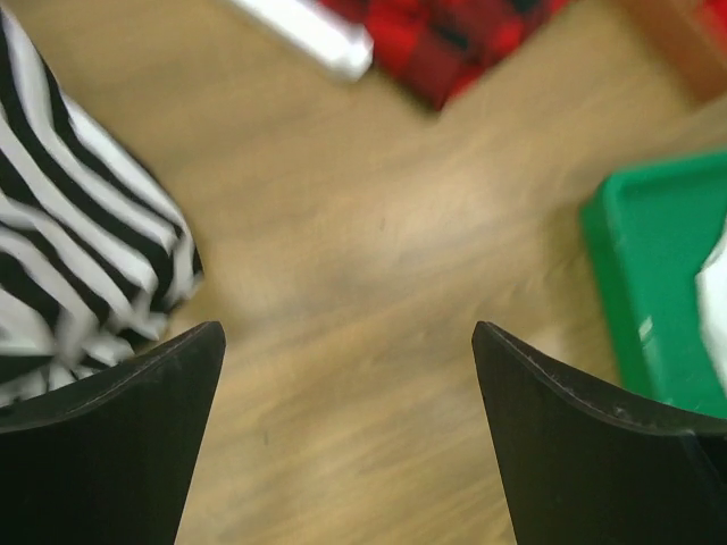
Compared with point x=166, y=263, is point x=434, y=257 farther from the camera? True or false?
Answer: True.
What's the range from the camera to point x=506, y=232 in cm?
Answer: 35.4
Depth of point x=542, y=202 from the viewer in cm?
Answer: 35.8
